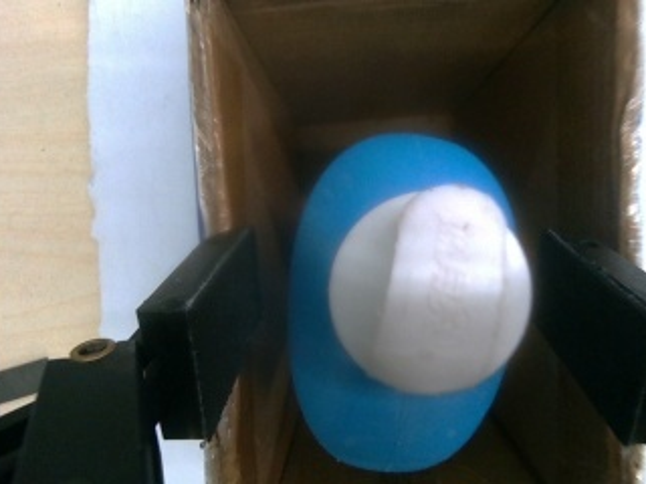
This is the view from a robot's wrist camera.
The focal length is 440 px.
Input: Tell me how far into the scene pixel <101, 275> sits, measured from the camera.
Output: It's about 28.0cm away.
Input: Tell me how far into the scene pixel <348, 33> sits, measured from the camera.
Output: It's about 13.3cm away.
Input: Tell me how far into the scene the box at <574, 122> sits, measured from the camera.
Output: It's about 11.5cm away.
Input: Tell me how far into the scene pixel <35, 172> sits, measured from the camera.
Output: It's about 29.2cm away.
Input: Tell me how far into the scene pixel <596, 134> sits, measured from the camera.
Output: It's about 10.5cm away.
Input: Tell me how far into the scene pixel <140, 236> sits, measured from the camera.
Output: It's about 27.6cm away.
